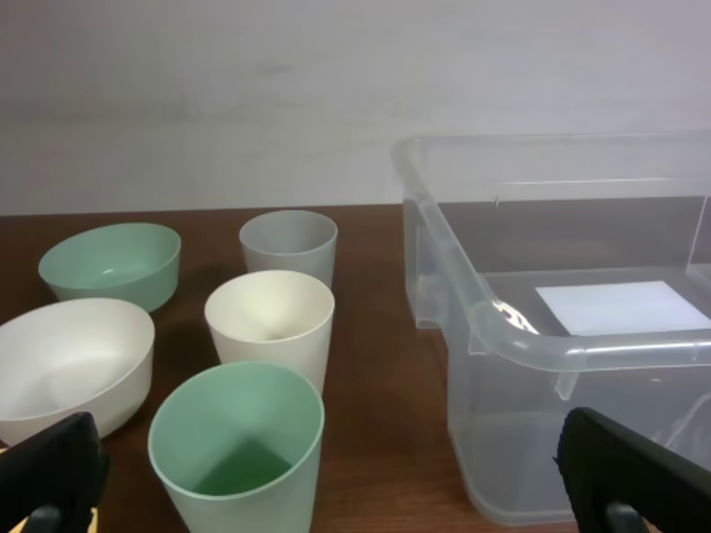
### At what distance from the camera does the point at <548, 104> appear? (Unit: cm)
Approximately 57.9 centimeters.

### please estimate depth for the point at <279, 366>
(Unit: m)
The camera is 0.242 meters from the point at <279, 366>.

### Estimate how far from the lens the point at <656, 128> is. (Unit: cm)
About 60.3 centimeters.

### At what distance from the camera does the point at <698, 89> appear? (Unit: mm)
Roughly 581 millimeters.

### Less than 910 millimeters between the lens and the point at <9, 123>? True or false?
True.

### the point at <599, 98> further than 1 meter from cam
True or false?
False.

